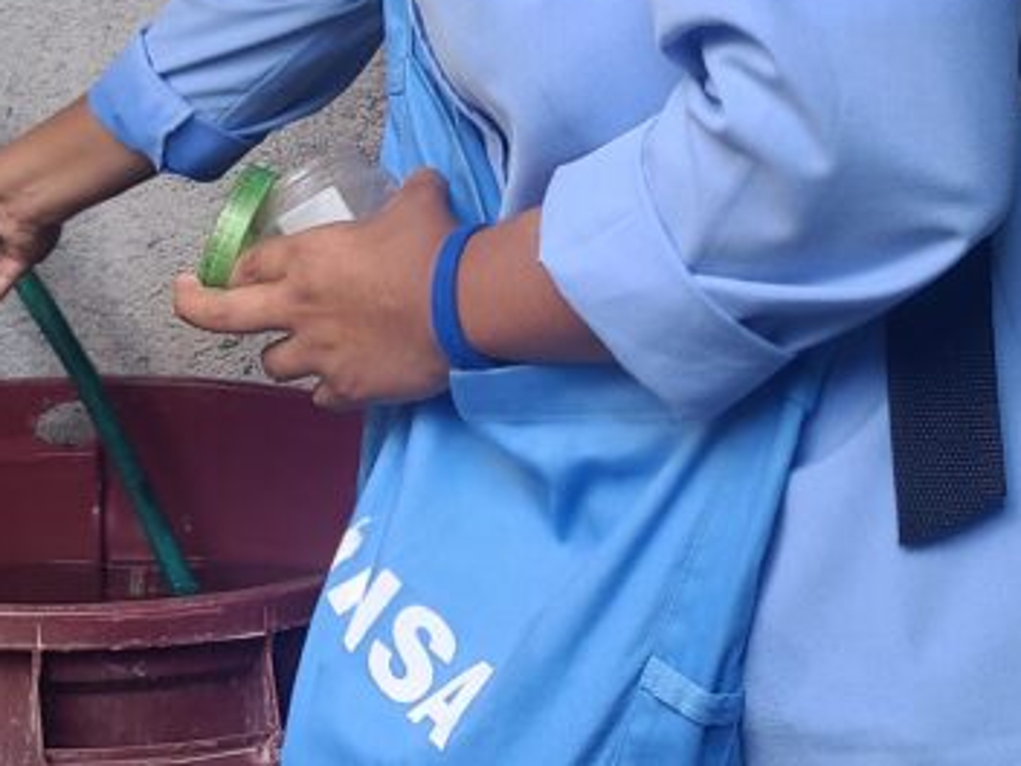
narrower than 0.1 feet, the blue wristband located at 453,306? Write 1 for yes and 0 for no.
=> 1
